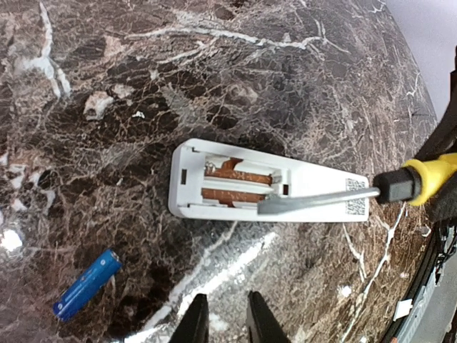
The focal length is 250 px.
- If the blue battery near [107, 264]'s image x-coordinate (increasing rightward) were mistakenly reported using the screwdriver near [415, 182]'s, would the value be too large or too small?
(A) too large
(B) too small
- (A)
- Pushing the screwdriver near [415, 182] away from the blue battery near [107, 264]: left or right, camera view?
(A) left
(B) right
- (B)
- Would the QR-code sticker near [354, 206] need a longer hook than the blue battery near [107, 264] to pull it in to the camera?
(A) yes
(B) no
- (A)
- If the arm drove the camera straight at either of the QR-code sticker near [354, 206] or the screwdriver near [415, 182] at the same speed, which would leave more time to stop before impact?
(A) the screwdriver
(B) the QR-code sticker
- (B)
